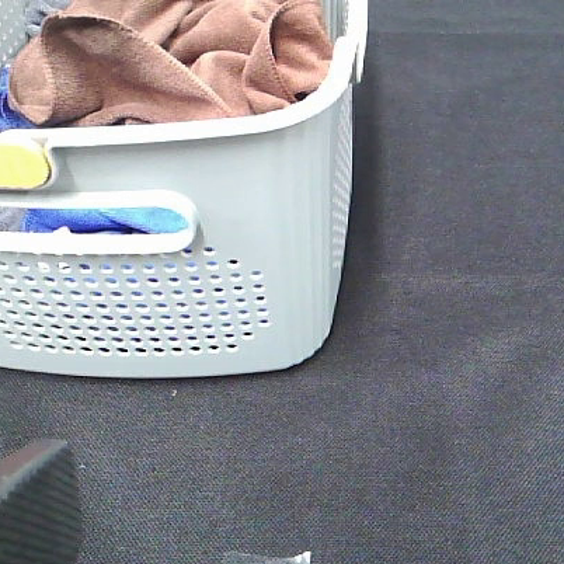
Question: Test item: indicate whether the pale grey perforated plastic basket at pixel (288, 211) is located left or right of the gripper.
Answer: left

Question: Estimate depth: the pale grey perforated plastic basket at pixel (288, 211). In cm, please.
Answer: 32.1

